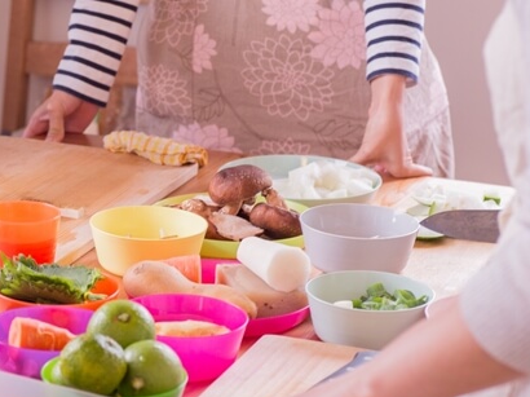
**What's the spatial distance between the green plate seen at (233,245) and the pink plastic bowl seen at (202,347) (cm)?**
29 cm

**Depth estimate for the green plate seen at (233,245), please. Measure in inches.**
70 in

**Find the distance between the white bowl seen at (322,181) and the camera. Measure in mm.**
1957 mm

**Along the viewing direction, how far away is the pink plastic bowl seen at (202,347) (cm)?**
150 cm

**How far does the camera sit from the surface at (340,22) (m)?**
2.27 m

